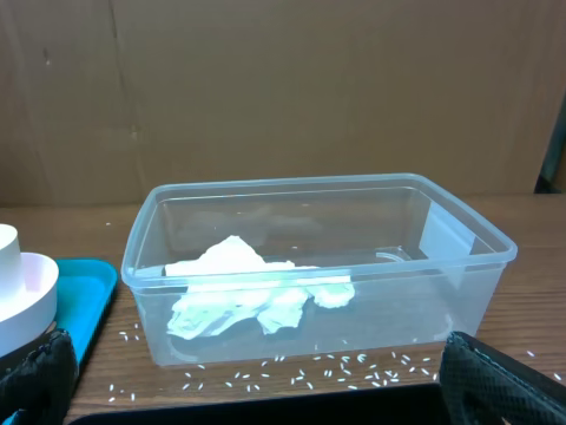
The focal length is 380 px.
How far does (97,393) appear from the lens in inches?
11.53

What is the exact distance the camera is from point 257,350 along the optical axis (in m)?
0.328

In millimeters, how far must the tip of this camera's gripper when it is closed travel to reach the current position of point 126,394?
255

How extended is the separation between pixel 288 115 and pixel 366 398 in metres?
0.427

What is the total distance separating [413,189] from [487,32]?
0.938 feet

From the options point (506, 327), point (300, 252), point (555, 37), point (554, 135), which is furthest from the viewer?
point (554, 135)

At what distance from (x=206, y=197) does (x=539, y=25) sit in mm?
535

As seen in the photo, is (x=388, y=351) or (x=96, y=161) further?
(x=96, y=161)

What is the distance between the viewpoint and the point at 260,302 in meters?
0.298

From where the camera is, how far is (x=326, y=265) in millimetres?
473

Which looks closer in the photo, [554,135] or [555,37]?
[555,37]

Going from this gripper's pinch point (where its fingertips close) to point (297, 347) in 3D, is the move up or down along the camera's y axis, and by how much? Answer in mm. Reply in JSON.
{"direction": "down", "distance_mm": 82}

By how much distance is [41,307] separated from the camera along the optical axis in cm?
31.7

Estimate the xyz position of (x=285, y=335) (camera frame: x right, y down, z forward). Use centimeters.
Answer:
(0.2, 10.4, 32.4)

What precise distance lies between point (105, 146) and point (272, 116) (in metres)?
0.265

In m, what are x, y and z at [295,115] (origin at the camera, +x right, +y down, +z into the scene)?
(0.018, -0.149, 0.588)

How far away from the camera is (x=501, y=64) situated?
58.7 cm

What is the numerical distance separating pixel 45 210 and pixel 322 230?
0.452 metres

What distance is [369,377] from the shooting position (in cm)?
32.1

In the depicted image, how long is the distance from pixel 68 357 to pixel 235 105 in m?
0.520

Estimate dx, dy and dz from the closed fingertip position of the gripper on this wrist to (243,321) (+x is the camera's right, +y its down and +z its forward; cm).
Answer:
(-2.5, 5.3, 21.2)

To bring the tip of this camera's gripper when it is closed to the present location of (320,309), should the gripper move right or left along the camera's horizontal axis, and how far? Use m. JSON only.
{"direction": "right", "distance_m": 0.037}

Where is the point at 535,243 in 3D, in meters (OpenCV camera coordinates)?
(0.336, 0.042, 0.531)

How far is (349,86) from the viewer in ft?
1.893

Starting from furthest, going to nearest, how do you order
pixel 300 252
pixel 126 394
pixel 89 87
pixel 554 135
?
pixel 554 135, pixel 89 87, pixel 300 252, pixel 126 394

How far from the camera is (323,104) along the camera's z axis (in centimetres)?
58.5

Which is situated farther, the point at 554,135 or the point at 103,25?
the point at 554,135
